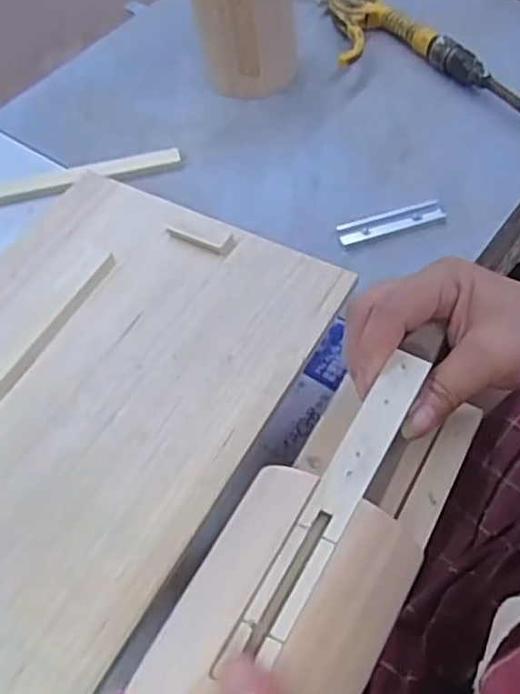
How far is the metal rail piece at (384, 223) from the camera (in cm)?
51.6
